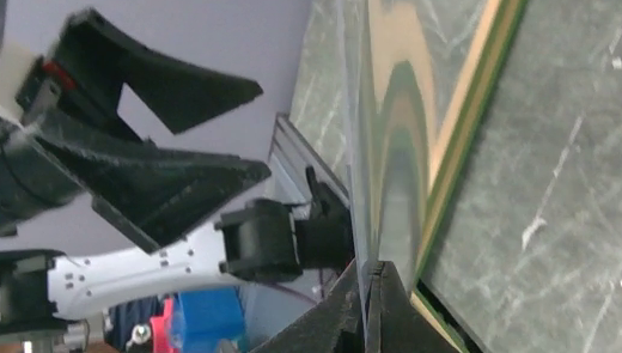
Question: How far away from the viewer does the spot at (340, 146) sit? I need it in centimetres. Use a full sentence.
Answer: The spot at (340, 146) appears at a camera distance of 67.5 centimetres.

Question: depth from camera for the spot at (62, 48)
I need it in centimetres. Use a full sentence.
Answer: Measured from the camera, the spot at (62, 48) is 34.2 centimetres away.

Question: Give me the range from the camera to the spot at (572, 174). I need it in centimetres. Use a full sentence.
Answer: The estimated depth of the spot at (572, 174) from the camera is 34.1 centimetres.

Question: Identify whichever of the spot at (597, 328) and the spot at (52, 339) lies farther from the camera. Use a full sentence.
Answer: Between the spot at (597, 328) and the spot at (52, 339), the more distant from the lens is the spot at (52, 339).

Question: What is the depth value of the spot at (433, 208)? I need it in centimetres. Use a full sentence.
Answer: The spot at (433, 208) sits 46.8 centimetres from the camera.

